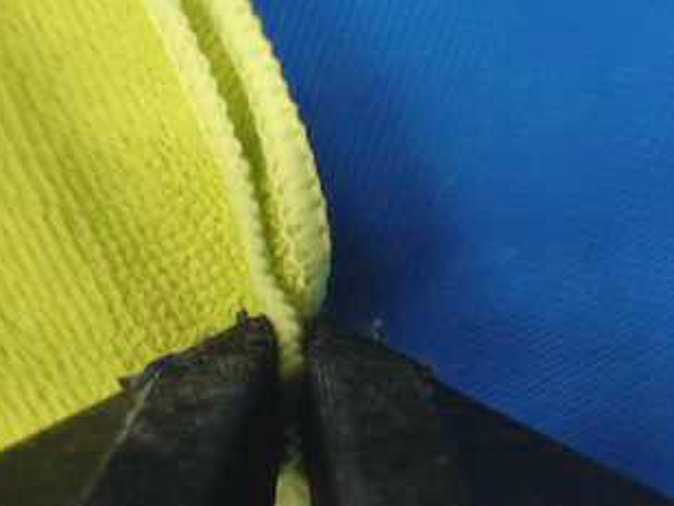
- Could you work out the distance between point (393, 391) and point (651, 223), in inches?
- 2.8 inches
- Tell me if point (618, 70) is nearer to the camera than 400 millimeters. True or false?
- true
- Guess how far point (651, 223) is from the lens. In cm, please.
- Close to 18.0 centimeters.
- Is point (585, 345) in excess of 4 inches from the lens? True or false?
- true
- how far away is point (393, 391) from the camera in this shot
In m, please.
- I'd say 0.121 meters.
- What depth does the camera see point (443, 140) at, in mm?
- 181 millimeters or so.
